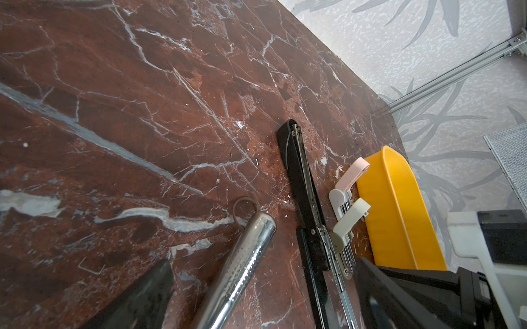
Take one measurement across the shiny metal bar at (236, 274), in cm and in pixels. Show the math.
Actual size ≈ 2.4 cm
Endpoints: (222, 267), (248, 281)
Size in pixels = √((248 − 222)² + (281 − 267)²) = 30 px
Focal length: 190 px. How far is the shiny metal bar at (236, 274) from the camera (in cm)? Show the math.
Depth = focal length × actual size / size in pixels = 190 × 2.4 / 30 = 15.2 cm
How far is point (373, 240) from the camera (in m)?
0.328
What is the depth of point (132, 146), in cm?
15.6
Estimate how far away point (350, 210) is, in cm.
23.4
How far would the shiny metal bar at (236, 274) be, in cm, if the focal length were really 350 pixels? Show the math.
Depth = focal length × actual size / size in pixels = 350 × 2.4 / 30 = 28.0 cm
